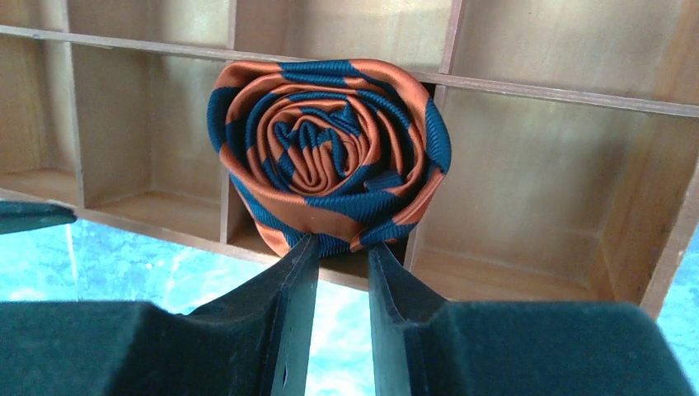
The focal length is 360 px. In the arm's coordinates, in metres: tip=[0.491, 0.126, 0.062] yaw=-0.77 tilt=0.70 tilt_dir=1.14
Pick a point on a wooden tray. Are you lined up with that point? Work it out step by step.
Wooden tray: pixel (559, 222)
Spot straight below the gripper: (342, 241)
Offset right in the picture ≈ 0.093 m
Offset up in the picture ≈ 0.002 m
Picture right, in the arm's axes = (cos(yaw), sin(yaw)) = (cos(-0.77), sin(-0.77)) = (0.718, -0.696)
Picture up, in the arm's axes = (-sin(yaw), cos(yaw)) = (0.696, 0.718)
Move = offset right * picture right + offset up * picture up = 0.093 * (0.718, -0.696) + 0.002 * (0.696, 0.718) = (0.068, -0.063) m
New position = tip + move = (0.491, 0.126) + (0.068, -0.063) = (0.559, 0.063) m
Length of the move = sqrt(0.068^2 + (-0.063)^2) = 0.093 m
Lined up (within 0.02 m)? 0.093 >= 0.02, so no
